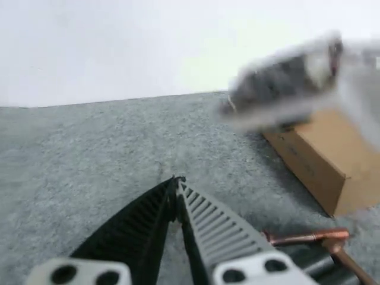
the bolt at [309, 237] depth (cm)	21.1
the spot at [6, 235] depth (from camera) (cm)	25.4
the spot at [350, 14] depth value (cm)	37.2
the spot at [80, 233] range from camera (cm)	24.8
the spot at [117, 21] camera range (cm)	38.4
